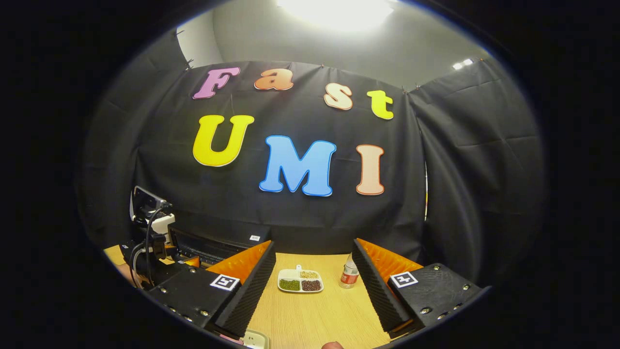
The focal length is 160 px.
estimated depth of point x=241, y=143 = 659 mm
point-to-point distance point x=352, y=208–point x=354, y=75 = 995 mm
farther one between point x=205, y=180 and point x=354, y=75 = Point x=354, y=75
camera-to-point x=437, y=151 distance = 689 mm
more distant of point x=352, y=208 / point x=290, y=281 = Point x=352, y=208
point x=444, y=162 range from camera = 637 mm
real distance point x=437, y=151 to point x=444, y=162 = 93 mm
